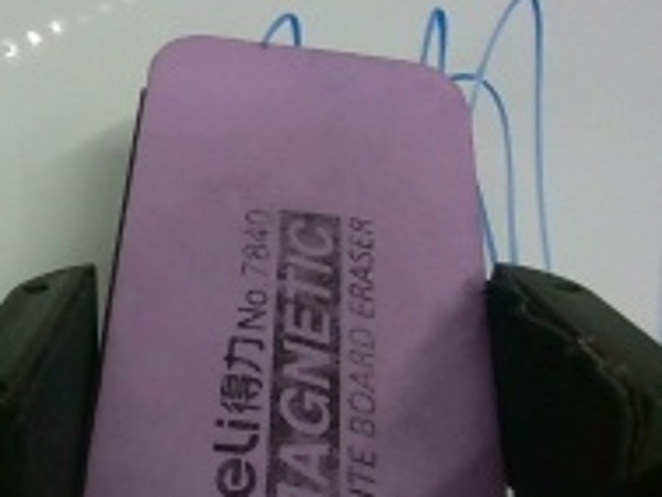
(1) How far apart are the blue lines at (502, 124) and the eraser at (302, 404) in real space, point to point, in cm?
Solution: Roughly 9.8 centimeters in a straight line.
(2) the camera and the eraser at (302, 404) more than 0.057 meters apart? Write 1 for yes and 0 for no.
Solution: 1
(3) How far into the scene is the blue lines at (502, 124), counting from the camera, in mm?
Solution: Maybe 164 millimeters.
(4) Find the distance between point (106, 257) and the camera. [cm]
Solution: Point (106, 257) sits about 12.8 centimeters away.
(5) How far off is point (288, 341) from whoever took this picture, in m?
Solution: Point (288, 341) sits about 0.087 meters away.
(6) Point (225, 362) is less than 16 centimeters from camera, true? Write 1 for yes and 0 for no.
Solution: 1
